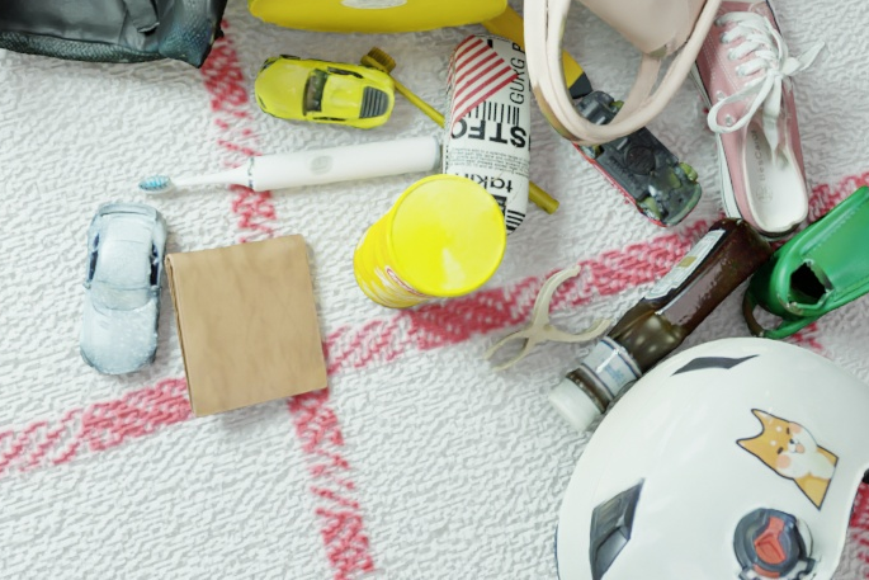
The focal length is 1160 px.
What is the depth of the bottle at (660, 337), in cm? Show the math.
Edges: (563, 417), (753, 229)
True size across the line of sight ≈ 19.8 cm
Size in the image = √((753 - 563)² + (417 - 229)²) = 267 px
Depth = focal length · true size / size in the image = 1160 · 19.8 / 267 = 86.0 cm
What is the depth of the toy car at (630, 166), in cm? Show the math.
Edges: (574, 99), (695, 207)
True size across the line of sight ≈ 12.5 cm
Size in the image = √((695 - 574)² + (207 - 99)²) = 162 px
Depth = focal length · true size / size in the image = 1160 · 12.5 / 162 = 89.5 cm
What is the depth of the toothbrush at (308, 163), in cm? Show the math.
Edges: (140, 188), (441, 152)
True size across the line of sight ≈ 22.4 cm
Size in the image = √((441 - 140)² + (188 - 152)²) = 303 px
Depth = focal length · true size / size in the image = 1160 · 22.4 / 303 = 85.8 cm
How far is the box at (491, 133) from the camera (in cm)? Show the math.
Edges: (508, 40), (508, 232)
True size across the line of sight ≈ 14.3 cm
Size in the image = 232 - 40 = 192 px
Depth = focal length · true size / size in the image = 1160 · 14.3 / 192 = 86.4 cm
